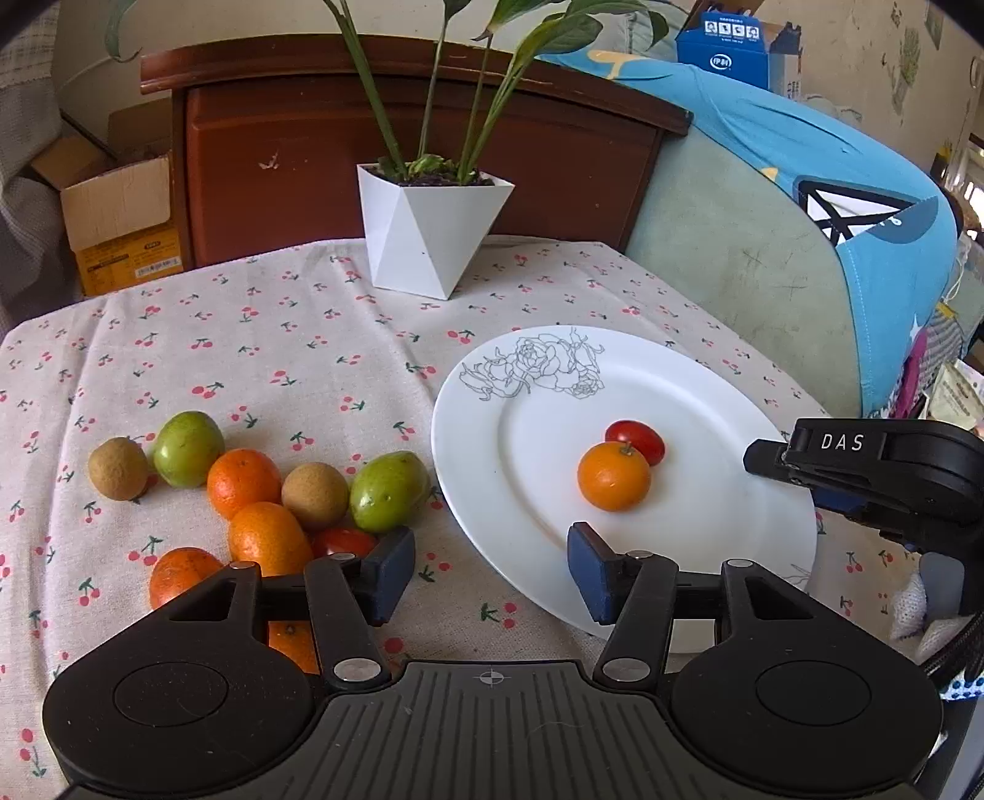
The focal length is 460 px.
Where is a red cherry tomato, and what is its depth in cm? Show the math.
Pixel: (637, 439)
Edge pixels: (610, 424), (664, 454)
Size in pixels = sqrt((664 - 610)**2 + (454 - 424)**2) = 62 px
Actual size ~ 2.9 cm
Depth = focal length * actual size / size in pixels = 460 * 2.9 / 62 = 21.5 cm
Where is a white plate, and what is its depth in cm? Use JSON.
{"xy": [708, 431], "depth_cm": 23.1}
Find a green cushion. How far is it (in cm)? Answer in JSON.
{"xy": [738, 265], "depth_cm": 38.0}
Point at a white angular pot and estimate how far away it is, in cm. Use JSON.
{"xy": [431, 234], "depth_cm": 26.9}
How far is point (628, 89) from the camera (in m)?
0.316
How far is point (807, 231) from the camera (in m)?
0.305
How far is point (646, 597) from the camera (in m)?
0.081
